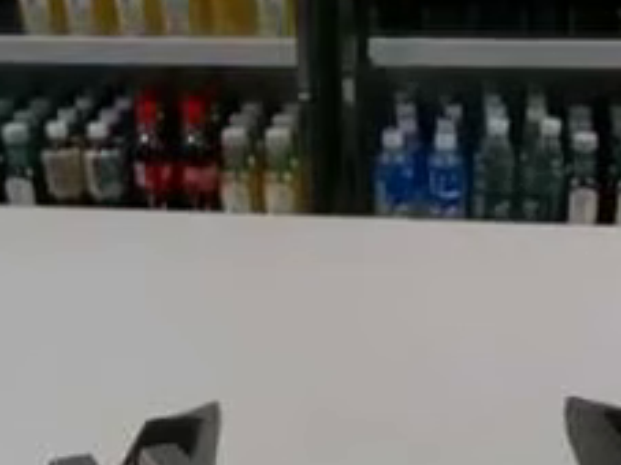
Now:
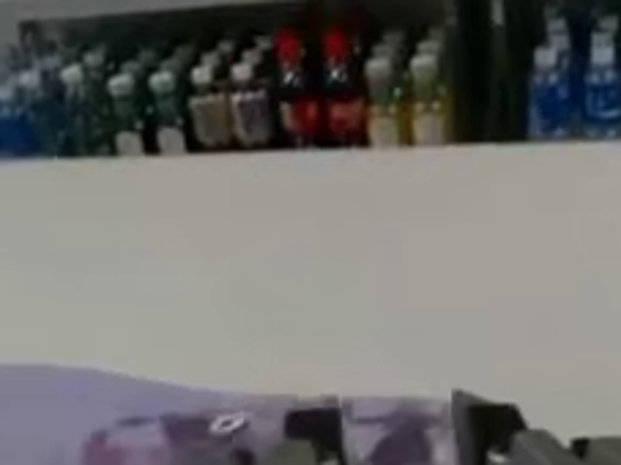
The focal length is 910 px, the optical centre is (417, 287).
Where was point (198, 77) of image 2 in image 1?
[53, 131]
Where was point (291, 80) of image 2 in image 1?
[147, 142]
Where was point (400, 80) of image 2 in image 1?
[254, 149]
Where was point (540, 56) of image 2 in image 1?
[388, 137]
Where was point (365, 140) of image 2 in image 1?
[218, 205]
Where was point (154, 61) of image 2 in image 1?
[8, 111]
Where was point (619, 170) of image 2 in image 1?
[430, 245]
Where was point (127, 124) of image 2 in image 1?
out of view
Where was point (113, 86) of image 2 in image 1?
out of view
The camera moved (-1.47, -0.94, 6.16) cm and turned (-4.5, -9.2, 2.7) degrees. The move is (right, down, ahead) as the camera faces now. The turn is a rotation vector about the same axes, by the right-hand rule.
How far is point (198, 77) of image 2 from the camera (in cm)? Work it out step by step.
In image 1: (53, 131)
Lens distortion: small
With the camera's turn undone = (53, 131) rotated by (4.5, 9.2, -2.7) degrees = (201, 79)
Shift in x = 201 − 198 = 3 px, too small to triangulate
Depth by eye ≈ 143.5 cm
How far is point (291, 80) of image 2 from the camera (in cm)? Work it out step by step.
In image 1: (147, 142)
Lens distortion: small
With the camera's turn undone = (147, 142) rotated by (4.5, 9.2, -2.7) degrees = (289, 83)
Shift in y = 83 − 80 = 3 px, too small to triangulate
Depth by eye ≈ 139.4 cm
